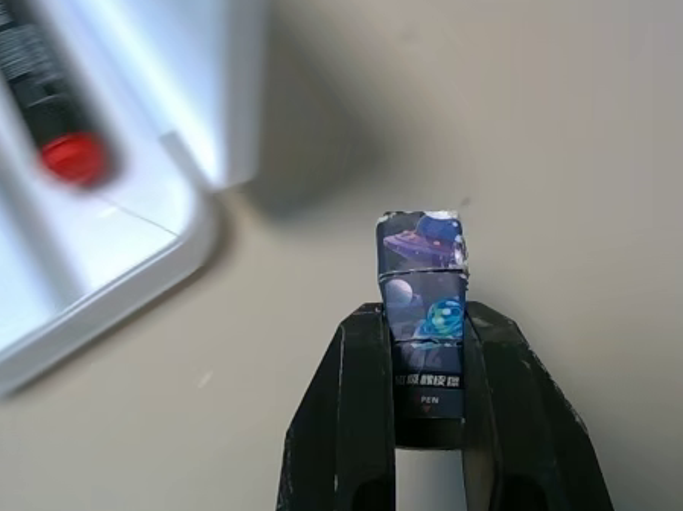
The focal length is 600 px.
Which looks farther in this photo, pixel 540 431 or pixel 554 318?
pixel 554 318

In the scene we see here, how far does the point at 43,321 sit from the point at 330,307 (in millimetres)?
80

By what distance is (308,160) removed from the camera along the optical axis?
0.191 meters

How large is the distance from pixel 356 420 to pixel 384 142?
11.9 cm

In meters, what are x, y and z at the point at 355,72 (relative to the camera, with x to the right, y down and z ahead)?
(0.005, -0.060, 0.201)

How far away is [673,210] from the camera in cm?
17.6

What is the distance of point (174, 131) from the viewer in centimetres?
17.0

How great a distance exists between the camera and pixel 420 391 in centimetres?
11.2

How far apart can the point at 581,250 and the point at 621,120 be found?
0.047 metres

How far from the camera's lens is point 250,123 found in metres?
0.135

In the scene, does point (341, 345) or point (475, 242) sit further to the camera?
point (475, 242)

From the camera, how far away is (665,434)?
154 millimetres

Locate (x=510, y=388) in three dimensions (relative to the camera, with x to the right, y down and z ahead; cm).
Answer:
(2.7, 2.1, 9.3)

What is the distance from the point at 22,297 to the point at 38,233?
19mm

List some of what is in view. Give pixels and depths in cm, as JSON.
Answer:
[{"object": "small dark eraser", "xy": [425, 268], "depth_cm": 12.2}]

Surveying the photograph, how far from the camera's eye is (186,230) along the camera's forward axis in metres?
0.172

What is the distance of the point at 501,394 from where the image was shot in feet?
0.299
